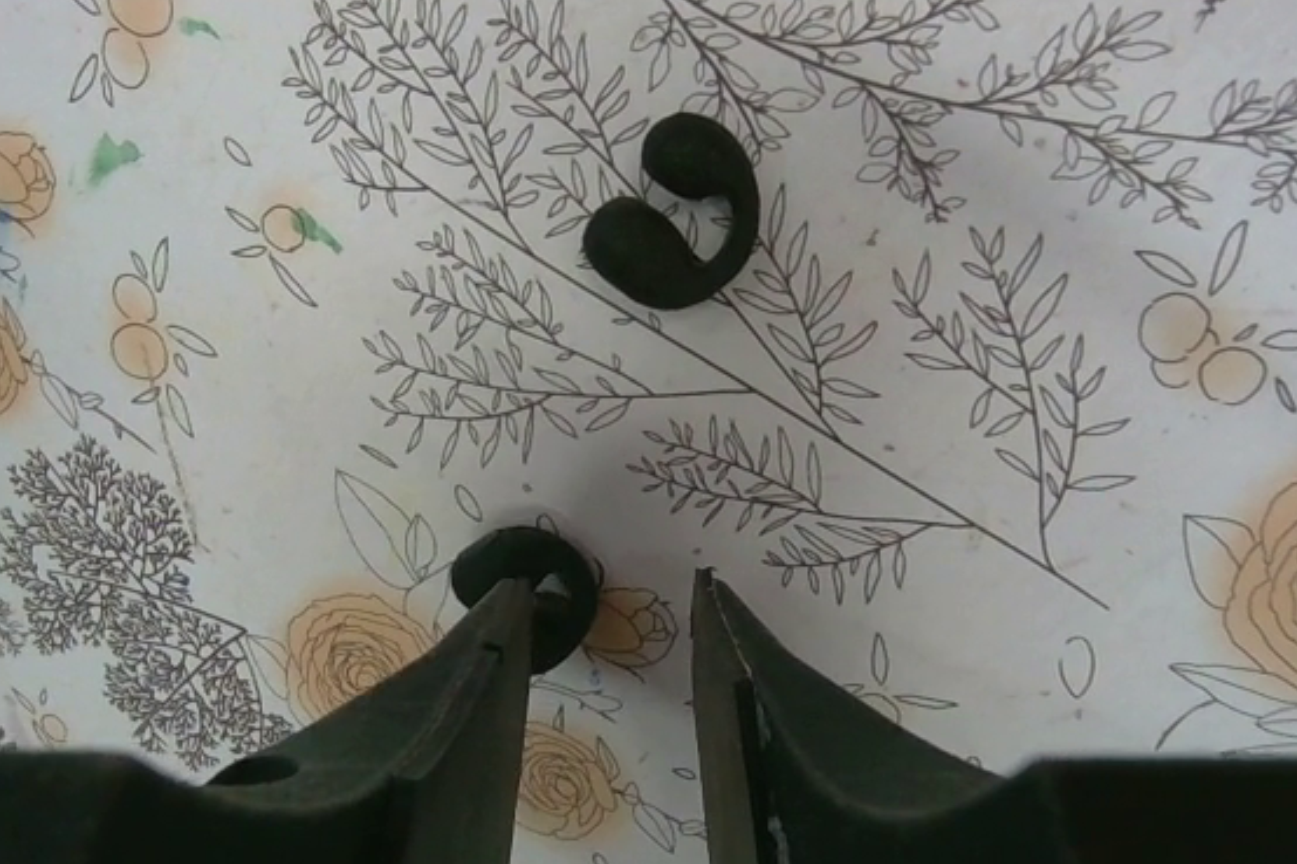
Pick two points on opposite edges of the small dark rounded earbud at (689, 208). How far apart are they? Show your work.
Real size ≈ 2.7 cm
Edge pixels: (630, 298), (736, 138)
Apparent size = √((736 − 630)² + (298 − 138)²) = 192 px
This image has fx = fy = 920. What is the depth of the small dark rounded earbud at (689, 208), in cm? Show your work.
Depth = focal length × real size / apparent size = 920 × 2.7 / 192 = 12.9 cm
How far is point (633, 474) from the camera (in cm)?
15.6
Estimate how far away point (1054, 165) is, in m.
0.124
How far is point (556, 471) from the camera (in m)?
0.159
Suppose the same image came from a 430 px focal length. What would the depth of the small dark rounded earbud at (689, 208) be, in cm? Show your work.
Depth = focal length × real size / apparent size = 430 × 2.7 / 192 = 6.0 cm
